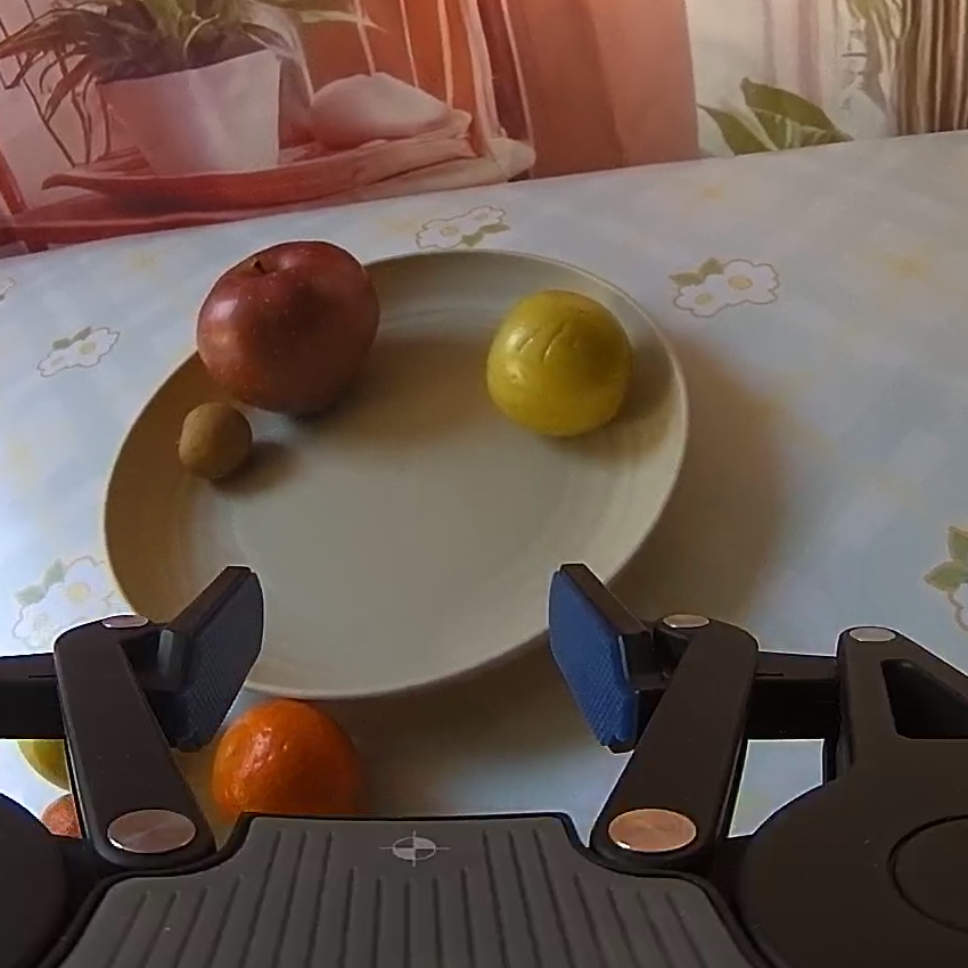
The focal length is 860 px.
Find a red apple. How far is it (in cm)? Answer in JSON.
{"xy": [290, 325], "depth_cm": 29.1}
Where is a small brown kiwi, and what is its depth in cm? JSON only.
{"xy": [216, 439], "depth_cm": 30.3}
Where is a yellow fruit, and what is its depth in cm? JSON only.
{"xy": [560, 362], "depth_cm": 26.0}
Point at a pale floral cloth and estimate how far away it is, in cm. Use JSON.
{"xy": [957, 385], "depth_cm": 25.7}
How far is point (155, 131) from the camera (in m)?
0.582
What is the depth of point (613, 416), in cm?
26.8
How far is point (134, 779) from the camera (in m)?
0.064
